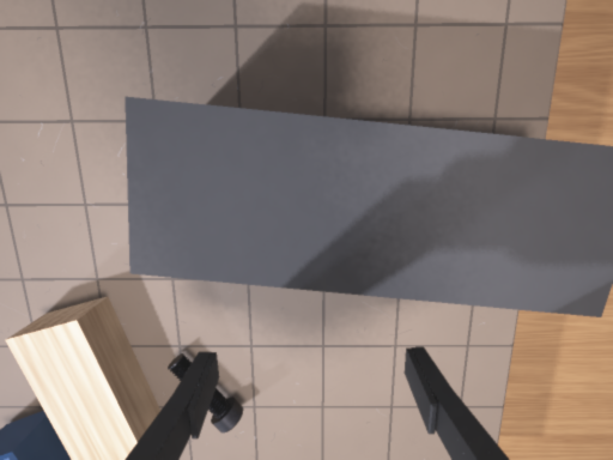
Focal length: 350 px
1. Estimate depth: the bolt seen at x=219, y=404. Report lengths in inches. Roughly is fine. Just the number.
7
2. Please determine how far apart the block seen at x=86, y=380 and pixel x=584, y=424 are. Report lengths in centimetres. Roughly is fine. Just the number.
127
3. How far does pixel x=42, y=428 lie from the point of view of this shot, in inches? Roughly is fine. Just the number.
7
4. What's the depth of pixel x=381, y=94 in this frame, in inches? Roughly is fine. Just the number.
6
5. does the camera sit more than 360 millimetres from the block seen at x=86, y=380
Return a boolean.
False
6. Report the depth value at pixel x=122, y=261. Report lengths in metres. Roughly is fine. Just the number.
0.17
